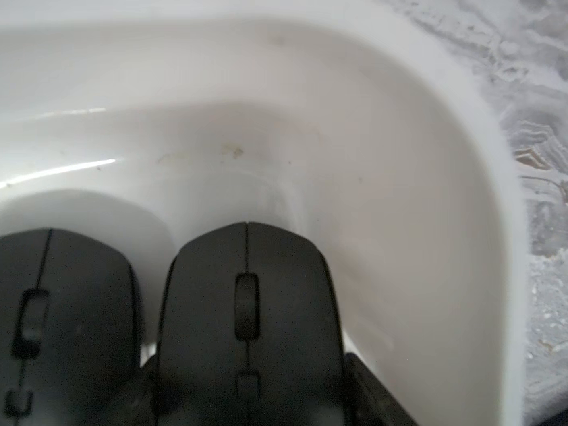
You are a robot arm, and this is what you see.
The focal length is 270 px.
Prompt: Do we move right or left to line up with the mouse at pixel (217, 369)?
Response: left

